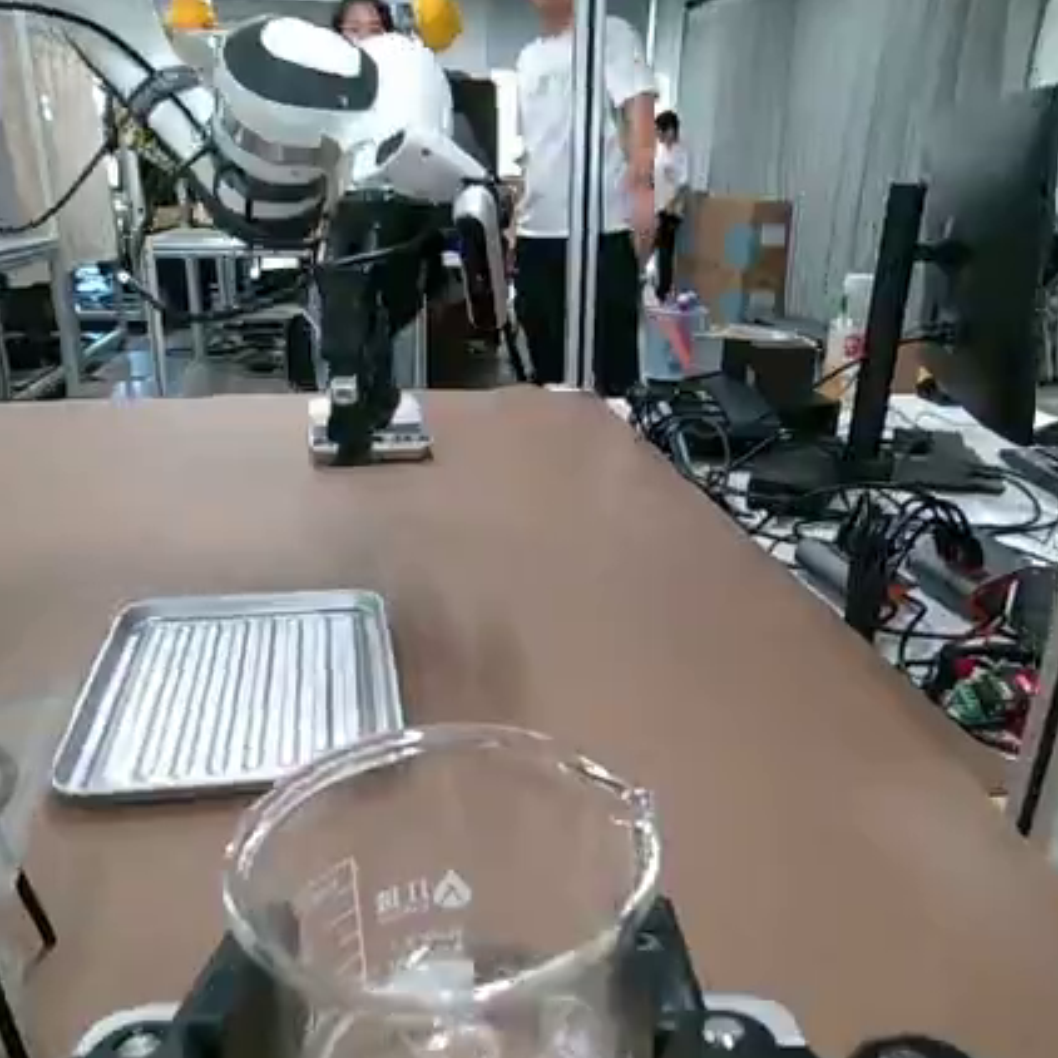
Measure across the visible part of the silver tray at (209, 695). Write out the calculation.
Real span ≈ 19.8 cm
Edges: (80, 701), (398, 687)
Span in the image = √((398 - 80)² + (701 - 687)²) = 318 px
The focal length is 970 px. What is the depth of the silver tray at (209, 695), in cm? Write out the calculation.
Distance from the camera = focal length × real span / span in the image = 970 × 19.8 / 318 = 60.4 cm
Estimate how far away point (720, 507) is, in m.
1.037
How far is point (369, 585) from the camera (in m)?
0.808
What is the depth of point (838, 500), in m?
1.034
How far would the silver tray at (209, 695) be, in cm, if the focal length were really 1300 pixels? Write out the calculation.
Distance from the camera = focal length × real span / span in the image = 1300 × 19.8 / 318 = 80.9 cm
